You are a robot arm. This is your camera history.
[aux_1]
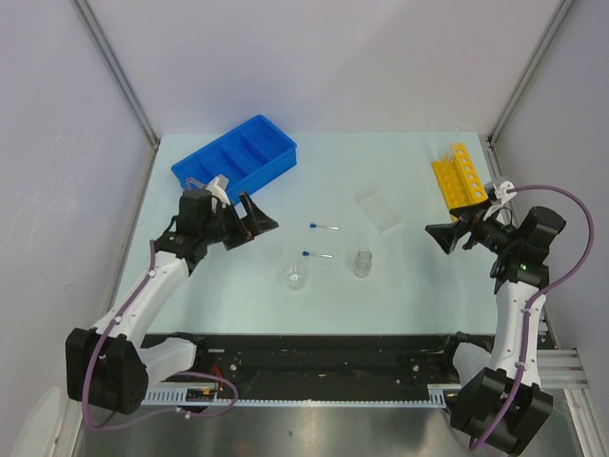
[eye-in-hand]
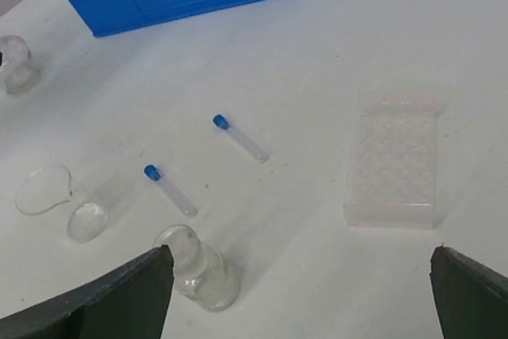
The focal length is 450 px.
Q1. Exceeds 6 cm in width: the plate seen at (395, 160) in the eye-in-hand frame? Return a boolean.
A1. True

